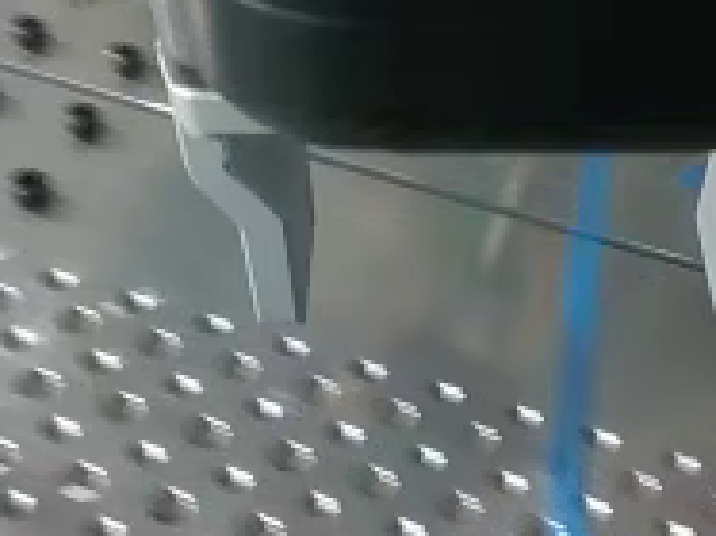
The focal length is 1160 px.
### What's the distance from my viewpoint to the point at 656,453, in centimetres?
28.2 cm

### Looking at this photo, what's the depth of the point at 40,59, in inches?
13.6 in

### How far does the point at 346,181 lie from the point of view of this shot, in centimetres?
33.0 cm

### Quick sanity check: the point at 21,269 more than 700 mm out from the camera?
Nope

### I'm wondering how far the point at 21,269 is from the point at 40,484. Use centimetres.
6.1 cm

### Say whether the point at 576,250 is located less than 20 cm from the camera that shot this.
Nope

